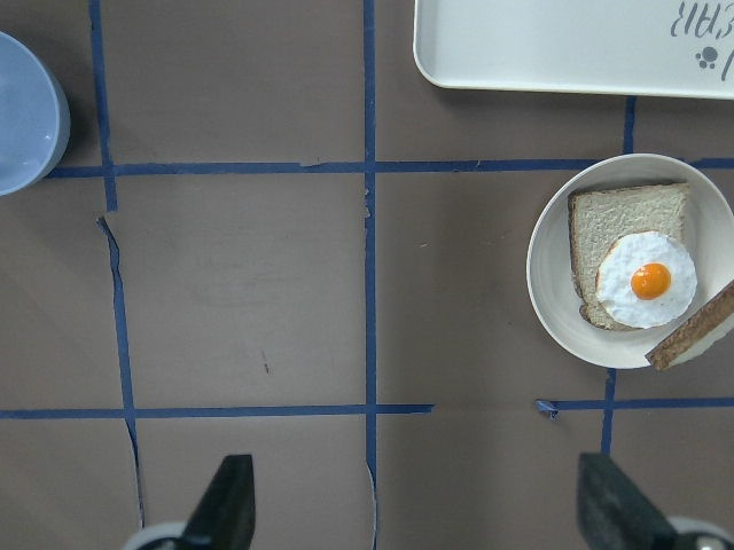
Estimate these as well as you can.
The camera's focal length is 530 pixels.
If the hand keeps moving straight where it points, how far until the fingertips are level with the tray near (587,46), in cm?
34.0 cm.
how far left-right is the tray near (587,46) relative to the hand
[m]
Right: 0.183 m.
